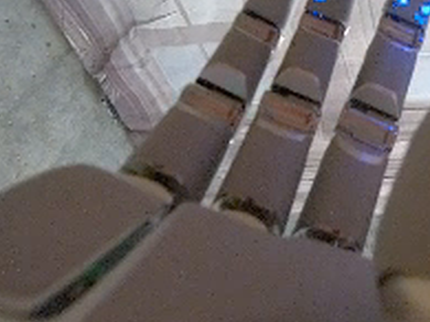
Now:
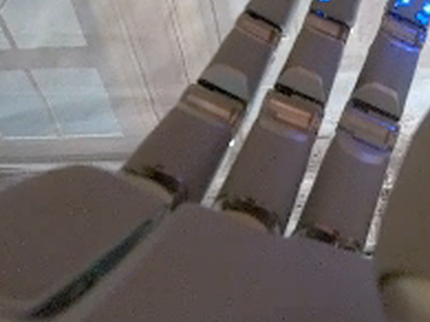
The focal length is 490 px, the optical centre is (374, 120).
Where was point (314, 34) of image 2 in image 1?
on the gripper
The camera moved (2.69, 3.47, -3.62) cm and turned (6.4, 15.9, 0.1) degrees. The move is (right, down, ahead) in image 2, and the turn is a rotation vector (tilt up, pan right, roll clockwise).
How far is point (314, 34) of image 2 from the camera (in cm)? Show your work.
Same point in image 1: it moves with the camera, so can't triangulate
Depth by eye ≈ 15.2 cm
